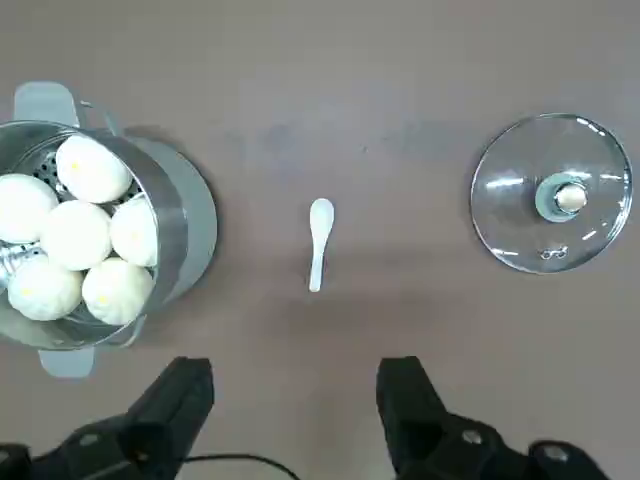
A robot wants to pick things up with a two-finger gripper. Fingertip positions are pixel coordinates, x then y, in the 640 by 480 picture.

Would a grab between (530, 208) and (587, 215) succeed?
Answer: Yes

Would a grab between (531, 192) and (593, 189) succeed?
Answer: Yes

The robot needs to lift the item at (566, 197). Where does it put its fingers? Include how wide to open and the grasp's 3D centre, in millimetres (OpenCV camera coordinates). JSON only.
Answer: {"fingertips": [[532, 189], [587, 207]], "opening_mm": 83, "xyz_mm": [328, -64, 531]}

